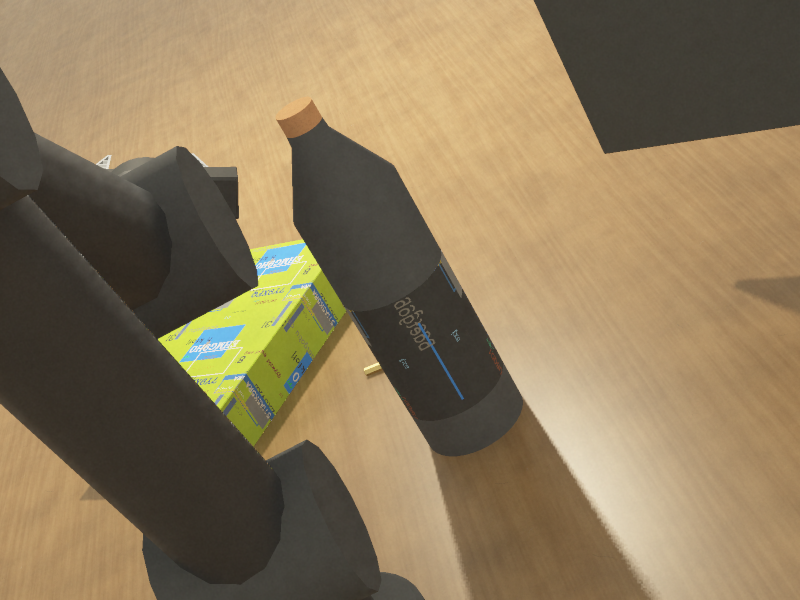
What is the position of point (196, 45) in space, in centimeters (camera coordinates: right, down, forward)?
(-40.9, -51.2, 257.4)

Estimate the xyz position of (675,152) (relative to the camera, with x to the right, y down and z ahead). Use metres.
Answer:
(0.275, -0.147, 1.278)

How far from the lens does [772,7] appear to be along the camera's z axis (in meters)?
0.932

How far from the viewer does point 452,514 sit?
98.3 centimetres

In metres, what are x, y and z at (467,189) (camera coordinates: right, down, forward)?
(0.076, -0.124, 1.437)

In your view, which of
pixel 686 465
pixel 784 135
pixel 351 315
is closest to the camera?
pixel 686 465

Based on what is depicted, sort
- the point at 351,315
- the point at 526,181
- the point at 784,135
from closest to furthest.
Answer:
the point at 351,315 < the point at 784,135 < the point at 526,181

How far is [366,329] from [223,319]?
0.373 metres

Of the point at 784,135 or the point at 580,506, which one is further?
the point at 784,135

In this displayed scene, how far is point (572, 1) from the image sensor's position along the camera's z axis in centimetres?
101.4

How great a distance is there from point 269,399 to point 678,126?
463 mm

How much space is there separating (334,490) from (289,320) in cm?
44.6

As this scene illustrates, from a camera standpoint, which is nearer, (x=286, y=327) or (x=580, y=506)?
(x=580, y=506)

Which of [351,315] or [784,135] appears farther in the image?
[784,135]

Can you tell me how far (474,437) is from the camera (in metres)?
1.026

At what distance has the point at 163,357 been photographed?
0.690m

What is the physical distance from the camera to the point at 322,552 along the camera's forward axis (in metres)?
0.772

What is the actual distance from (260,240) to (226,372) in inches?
15.78

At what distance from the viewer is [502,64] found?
169.5cm

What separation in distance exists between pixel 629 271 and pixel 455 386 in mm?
233

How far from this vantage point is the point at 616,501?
90.8 centimetres

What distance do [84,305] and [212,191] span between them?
253 mm

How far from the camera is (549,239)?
1.257m
